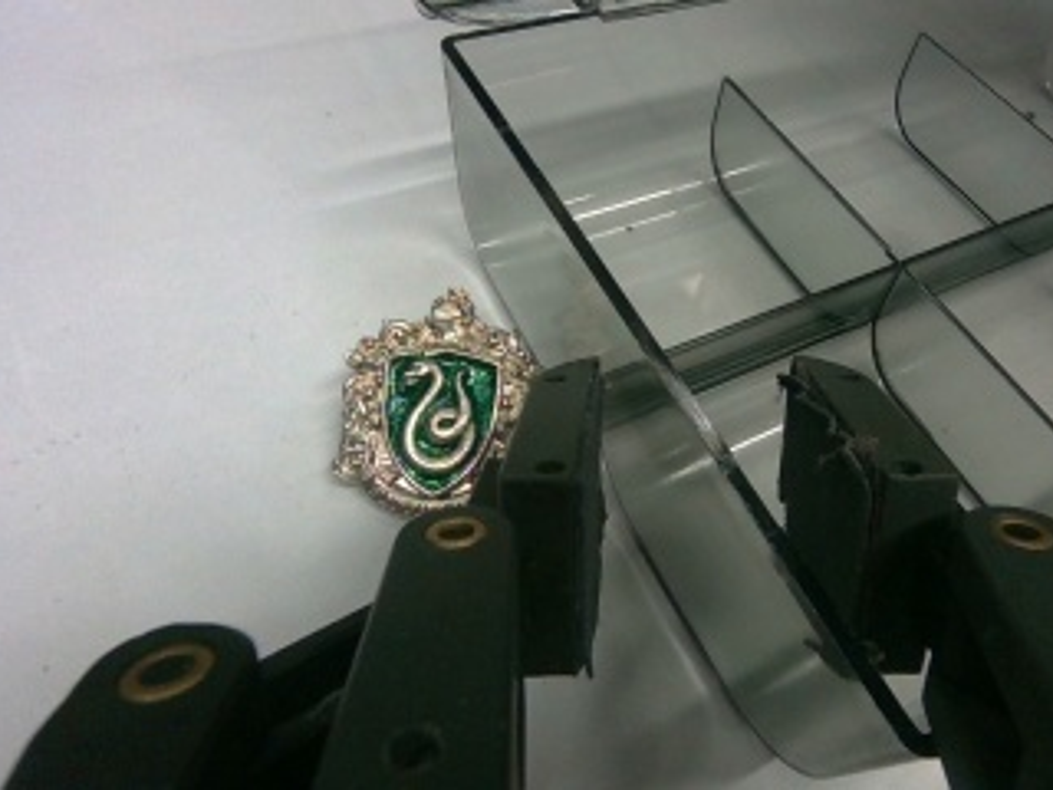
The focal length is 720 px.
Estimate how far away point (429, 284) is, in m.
0.146
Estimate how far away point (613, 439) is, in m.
0.111
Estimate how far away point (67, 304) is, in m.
0.132
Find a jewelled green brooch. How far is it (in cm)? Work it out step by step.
Pixel: (442, 370)
Edges: (365, 486), (483, 324)
Apparent size = √((483 − 365)² + (486 − 324)²) = 200 px
Real size ≈ 3.3 cm
Distance from the camera = focal length × real size ÷ apparent size = 720 × 3.3 ÷ 200 = 11.9 cm
